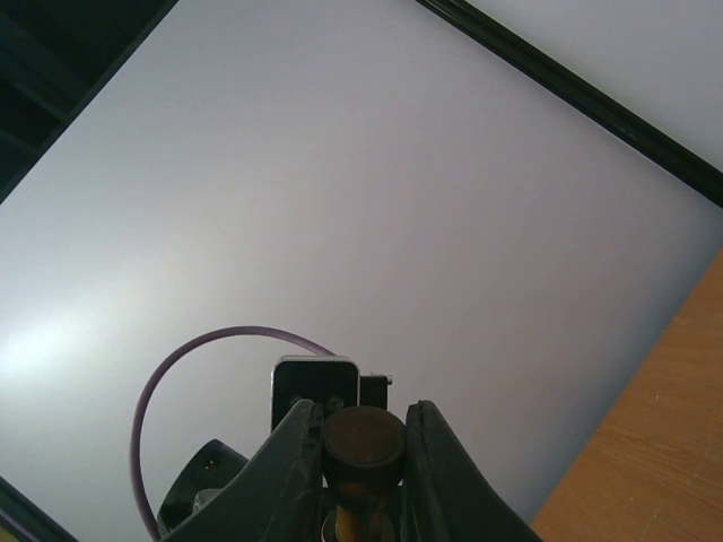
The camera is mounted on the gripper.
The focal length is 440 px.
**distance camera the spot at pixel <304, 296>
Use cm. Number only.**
68.1

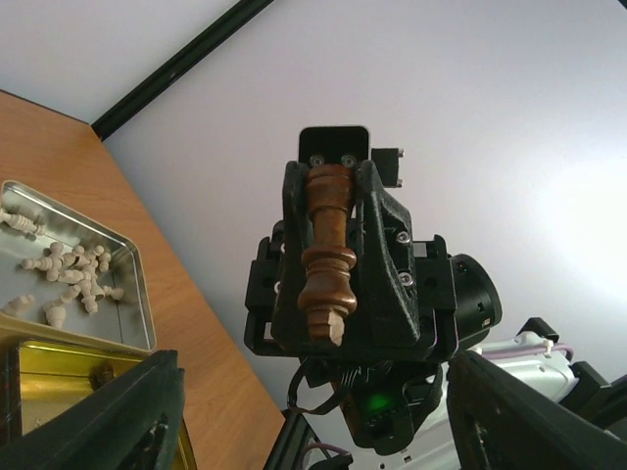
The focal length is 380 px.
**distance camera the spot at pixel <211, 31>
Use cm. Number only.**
79.6

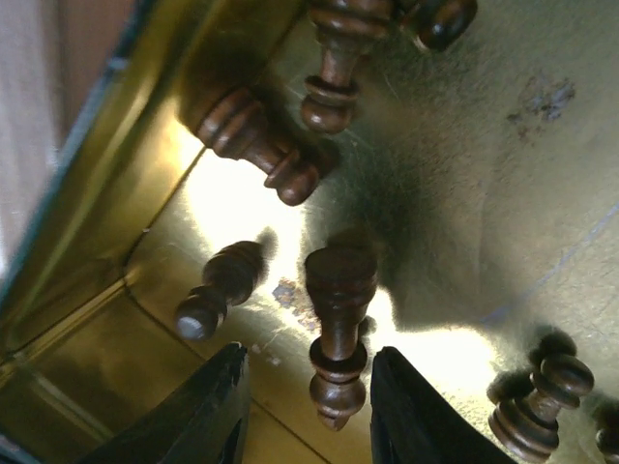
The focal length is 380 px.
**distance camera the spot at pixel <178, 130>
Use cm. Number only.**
8.1

